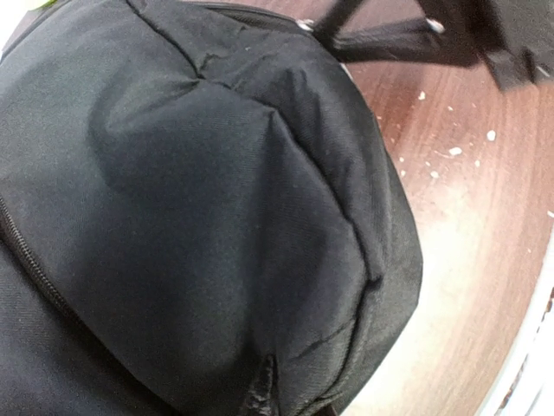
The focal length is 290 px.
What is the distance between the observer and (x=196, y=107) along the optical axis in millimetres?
137

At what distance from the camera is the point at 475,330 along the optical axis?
5.42 inches

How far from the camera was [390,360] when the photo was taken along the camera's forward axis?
143 mm

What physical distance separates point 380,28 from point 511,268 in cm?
15.5

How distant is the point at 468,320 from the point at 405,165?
0.325 feet

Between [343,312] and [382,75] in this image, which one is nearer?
[343,312]

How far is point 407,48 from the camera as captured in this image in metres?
0.10

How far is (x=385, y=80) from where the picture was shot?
16.5cm

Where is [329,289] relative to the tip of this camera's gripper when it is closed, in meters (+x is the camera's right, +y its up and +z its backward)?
(0.015, 0.027, -0.009)

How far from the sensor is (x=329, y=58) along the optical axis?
0.13m

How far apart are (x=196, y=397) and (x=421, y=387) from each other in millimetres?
125

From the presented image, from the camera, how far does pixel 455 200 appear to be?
15.0 centimetres

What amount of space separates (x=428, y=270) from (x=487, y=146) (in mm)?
90

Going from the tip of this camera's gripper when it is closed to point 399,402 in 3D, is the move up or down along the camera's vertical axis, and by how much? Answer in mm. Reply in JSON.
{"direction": "down", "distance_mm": 56}

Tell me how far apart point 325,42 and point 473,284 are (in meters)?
0.15

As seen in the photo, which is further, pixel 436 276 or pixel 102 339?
pixel 436 276

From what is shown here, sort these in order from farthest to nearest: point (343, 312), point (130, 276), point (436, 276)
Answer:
point (436, 276) > point (130, 276) > point (343, 312)

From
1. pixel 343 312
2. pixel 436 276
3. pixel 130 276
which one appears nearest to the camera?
pixel 343 312

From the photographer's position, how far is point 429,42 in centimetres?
9.3

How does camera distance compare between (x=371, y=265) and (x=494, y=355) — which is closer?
(x=371, y=265)

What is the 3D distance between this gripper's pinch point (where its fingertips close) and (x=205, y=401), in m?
0.06

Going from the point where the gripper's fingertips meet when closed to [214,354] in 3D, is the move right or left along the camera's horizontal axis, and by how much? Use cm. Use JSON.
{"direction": "left", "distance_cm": 3.2}

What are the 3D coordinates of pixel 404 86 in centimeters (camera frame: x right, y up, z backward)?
(7.7, 8.3, -16.3)

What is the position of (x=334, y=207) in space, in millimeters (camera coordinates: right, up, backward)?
(20, 4, -114)

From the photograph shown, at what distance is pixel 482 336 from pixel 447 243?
0.06m

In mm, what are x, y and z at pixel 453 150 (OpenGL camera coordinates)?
(103, 40, -154)

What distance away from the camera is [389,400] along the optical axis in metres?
0.14
